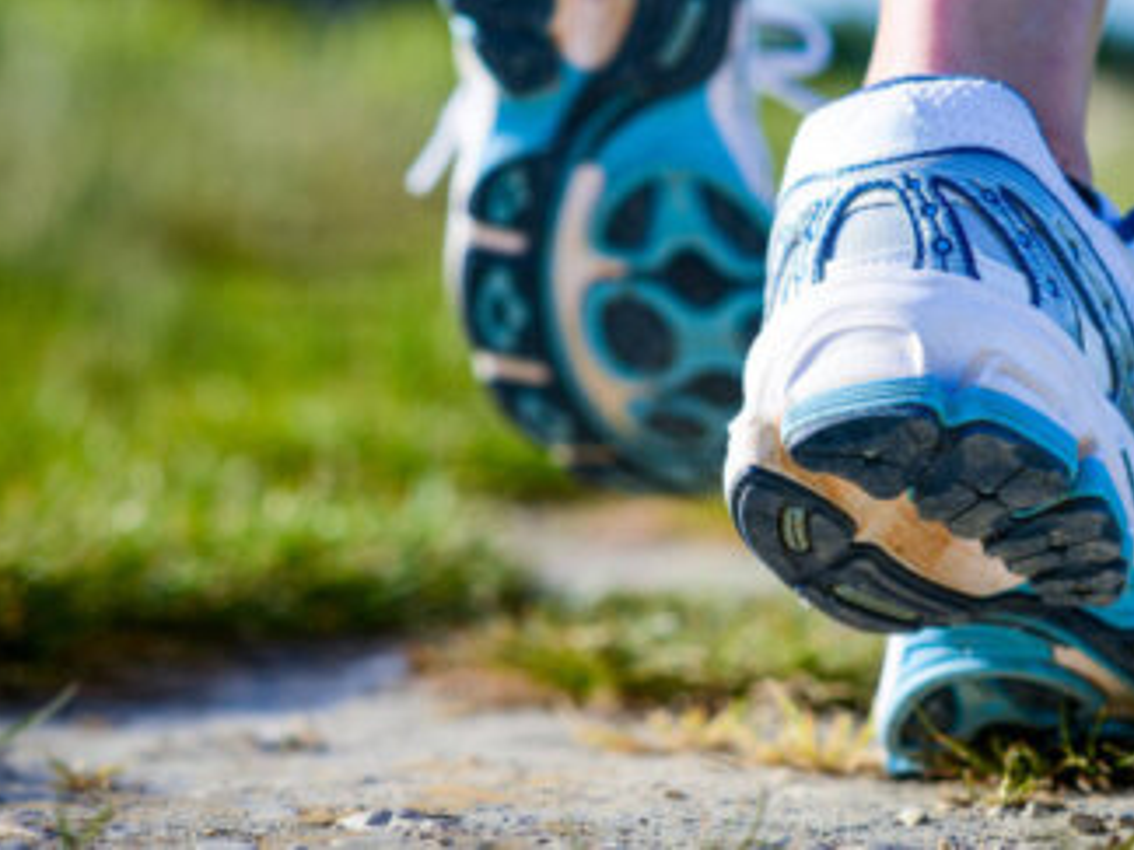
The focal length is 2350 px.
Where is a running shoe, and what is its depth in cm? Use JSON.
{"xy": [992, 442], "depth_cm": 46.7}
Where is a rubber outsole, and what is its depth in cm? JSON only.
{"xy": [1034, 543], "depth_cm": 48.4}
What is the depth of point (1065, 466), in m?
0.474
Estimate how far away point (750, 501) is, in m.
0.485
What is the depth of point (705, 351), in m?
0.709
